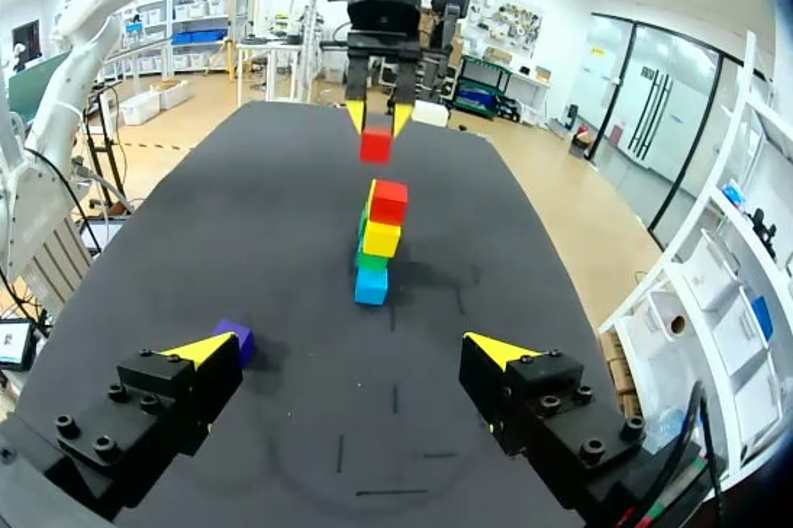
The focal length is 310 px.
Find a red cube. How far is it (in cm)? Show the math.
Pixel: (376, 139)
Edge pixels: (374, 163), (378, 127)
Size in the image = √((378 - 374)² + (163 - 127)²) = 36 px
Real size ≈ 3.7 cm
Distance from the camera = focal length · real size / size in the image = 310 · 3.7 / 36 = 31.9 cm
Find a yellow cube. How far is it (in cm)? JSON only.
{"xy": [383, 237], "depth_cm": 28.8}
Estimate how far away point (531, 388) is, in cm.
6.0
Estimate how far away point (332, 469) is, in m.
0.189
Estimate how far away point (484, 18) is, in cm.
337.0
